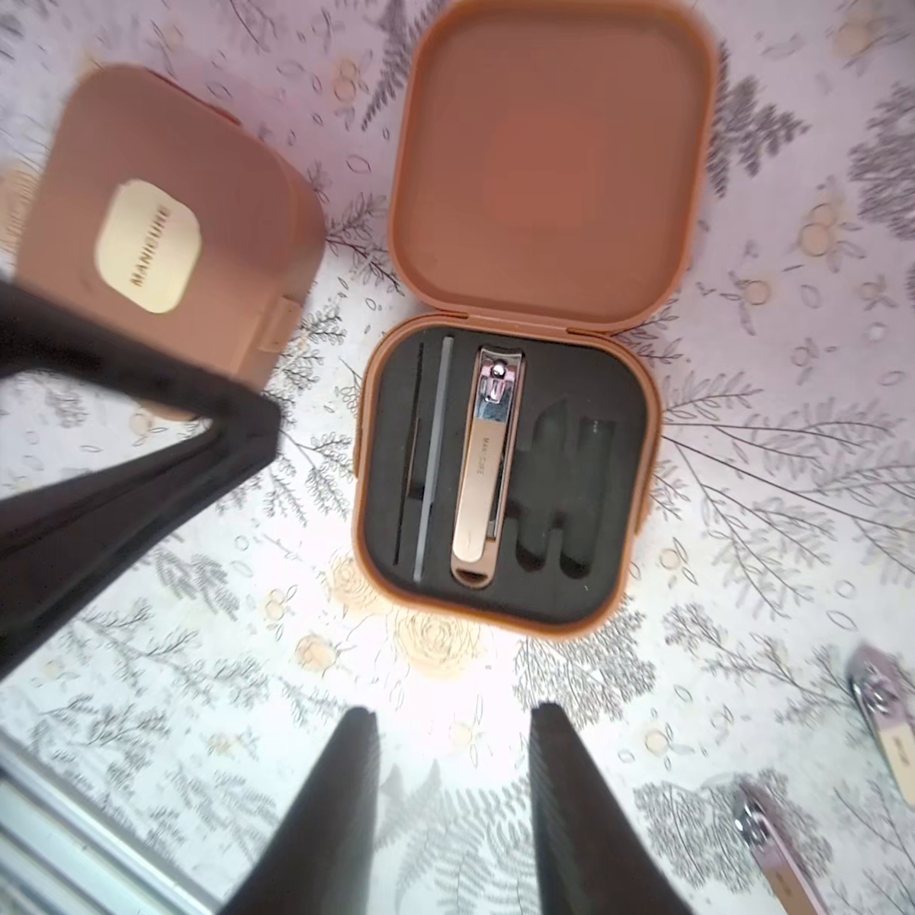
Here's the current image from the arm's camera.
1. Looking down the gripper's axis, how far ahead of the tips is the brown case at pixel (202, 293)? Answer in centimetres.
In the pointing direction, the distance still to close between the jaws and the brown case at pixel (202, 293) is 13.5cm.
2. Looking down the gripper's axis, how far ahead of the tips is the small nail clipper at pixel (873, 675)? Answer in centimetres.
In the pointing direction, the distance still to close between the jaws and the small nail clipper at pixel (873, 675) is 7.4cm.
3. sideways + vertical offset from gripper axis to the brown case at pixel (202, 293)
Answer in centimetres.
To line the gripper up with the brown case at pixel (202, 293) in its own frame, it should move 9.5cm to the left and 5.1cm up.
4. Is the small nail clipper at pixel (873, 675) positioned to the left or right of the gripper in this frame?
In the photo, the small nail clipper at pixel (873, 675) is found to the right of the gripper.
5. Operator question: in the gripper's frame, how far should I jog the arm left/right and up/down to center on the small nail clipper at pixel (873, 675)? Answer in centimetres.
The sideways and vertical offset from the gripper's axis to the small nail clipper at pixel (873, 675) is 15.5cm to the right and 6.6cm down.
